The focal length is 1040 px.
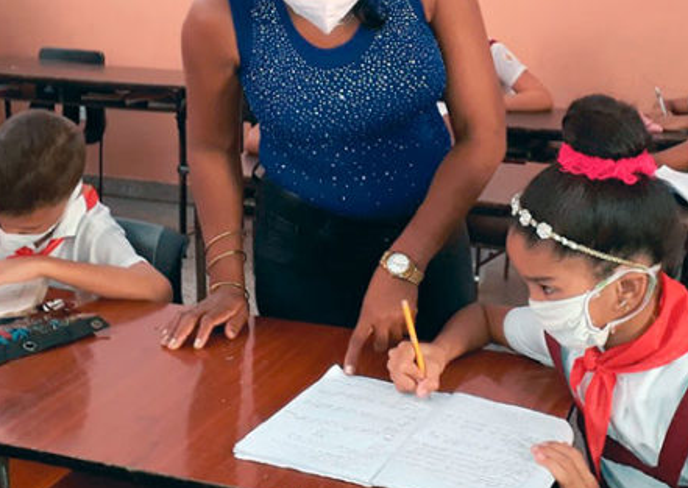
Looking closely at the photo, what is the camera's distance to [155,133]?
5422 mm

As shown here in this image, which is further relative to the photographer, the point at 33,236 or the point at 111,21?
the point at 111,21

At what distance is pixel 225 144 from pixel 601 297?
62 centimetres

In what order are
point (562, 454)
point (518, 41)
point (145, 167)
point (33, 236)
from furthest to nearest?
point (145, 167) → point (518, 41) → point (33, 236) → point (562, 454)

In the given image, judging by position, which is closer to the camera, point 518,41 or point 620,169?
point 620,169

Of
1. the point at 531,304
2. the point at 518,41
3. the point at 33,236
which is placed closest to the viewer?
the point at 531,304

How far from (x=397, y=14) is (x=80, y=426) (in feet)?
2.18

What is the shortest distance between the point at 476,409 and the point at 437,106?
519 mm

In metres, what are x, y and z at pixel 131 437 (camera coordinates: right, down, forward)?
(-0.23, 0.21, 1.15)

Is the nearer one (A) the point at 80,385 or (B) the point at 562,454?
(B) the point at 562,454

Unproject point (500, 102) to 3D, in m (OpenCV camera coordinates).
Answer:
(0.22, -0.20, 1.48)

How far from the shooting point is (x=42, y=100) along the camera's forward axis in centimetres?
459

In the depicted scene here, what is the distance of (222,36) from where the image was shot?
1.44 m

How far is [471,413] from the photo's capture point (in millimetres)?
1206

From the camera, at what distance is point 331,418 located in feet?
3.90

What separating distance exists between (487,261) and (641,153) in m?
2.69

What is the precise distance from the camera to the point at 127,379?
131cm

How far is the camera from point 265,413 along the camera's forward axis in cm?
121

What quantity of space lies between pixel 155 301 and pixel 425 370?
544 millimetres

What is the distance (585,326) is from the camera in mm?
1252

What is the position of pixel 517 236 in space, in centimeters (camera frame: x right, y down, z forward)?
(21, -1, 127)

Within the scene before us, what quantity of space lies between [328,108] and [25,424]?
1.86 feet

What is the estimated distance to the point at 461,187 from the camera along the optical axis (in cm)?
143
